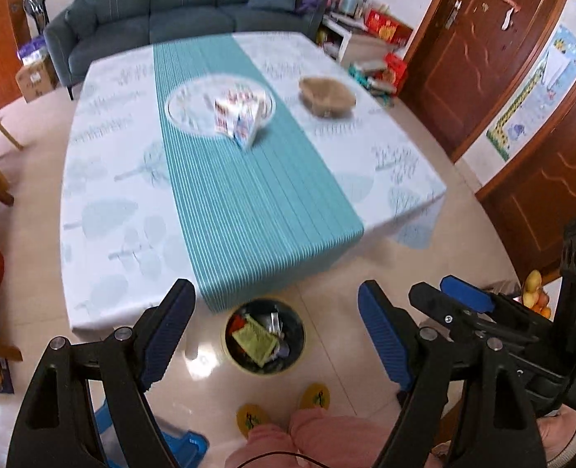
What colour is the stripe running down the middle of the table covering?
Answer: The stripe is teal green.
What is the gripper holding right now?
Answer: Nothing, it looks empty.
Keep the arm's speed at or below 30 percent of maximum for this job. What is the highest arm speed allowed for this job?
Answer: The arm may move at up to 30 percent of maximum speed.
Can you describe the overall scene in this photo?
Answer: A wide-angle view looks down on a room with a long cloth-covered table, with a dark sofa beyond its far end and brown doors on the right. A round dark container with some litter in it sits on the pale tiled floor at the near end of the table. Black gripper parts and someone's feet show near the bottom of the view.
Calculate the distance from the bin seen at (263, 335) to pixel (152, 359).
Answer: about 0.750 m
